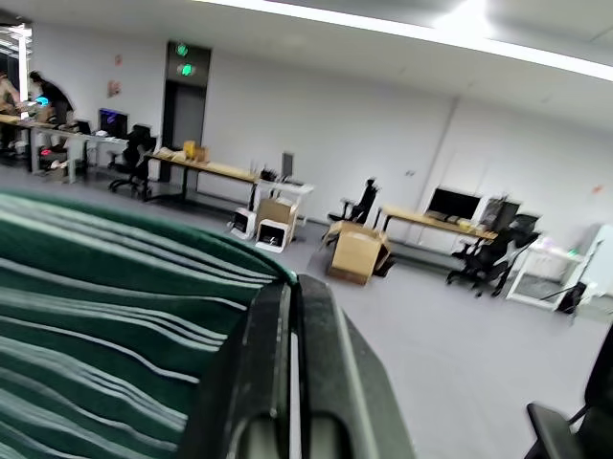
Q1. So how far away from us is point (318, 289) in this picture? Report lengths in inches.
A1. About 3.3 in.

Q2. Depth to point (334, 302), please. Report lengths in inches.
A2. About 3.1 in.

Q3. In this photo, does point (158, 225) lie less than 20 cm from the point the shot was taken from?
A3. Yes.

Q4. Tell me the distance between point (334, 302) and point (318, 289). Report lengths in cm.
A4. About 0.8 cm.

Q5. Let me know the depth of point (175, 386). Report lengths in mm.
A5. About 112 mm.

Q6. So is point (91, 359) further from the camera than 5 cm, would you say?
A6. Yes.

